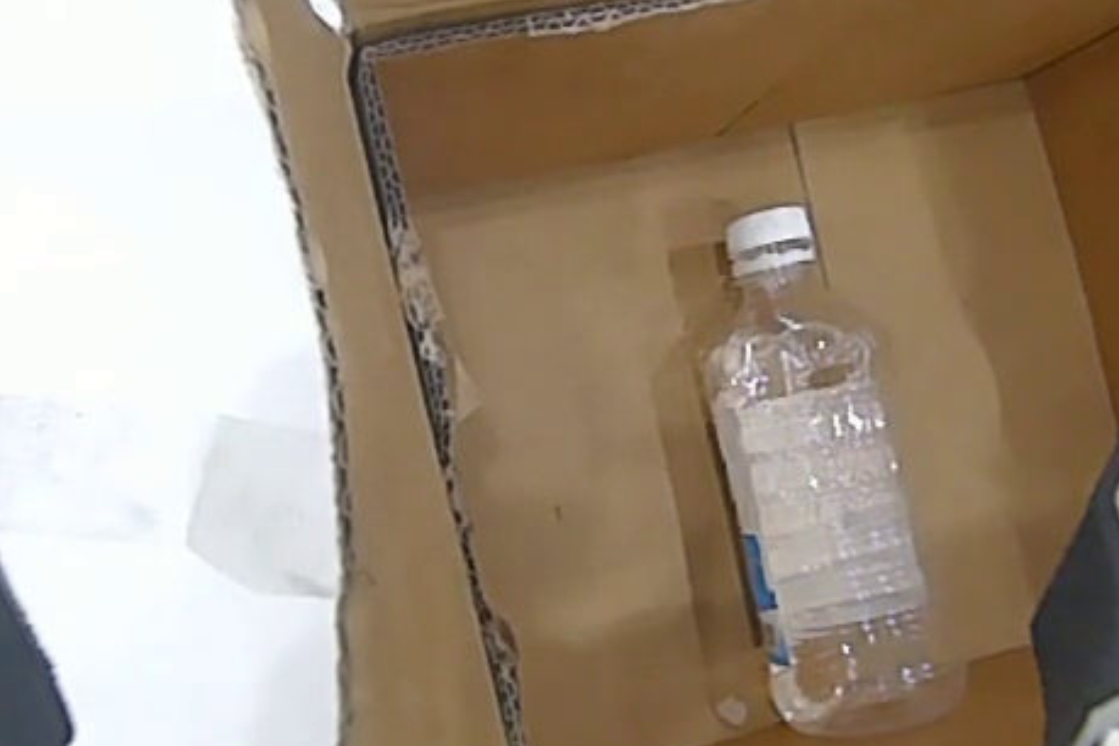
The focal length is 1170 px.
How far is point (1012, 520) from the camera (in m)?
0.47
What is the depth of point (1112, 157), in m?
0.45
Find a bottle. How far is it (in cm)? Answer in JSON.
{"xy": [827, 554], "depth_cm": 39.9}
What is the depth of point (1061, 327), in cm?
47.6
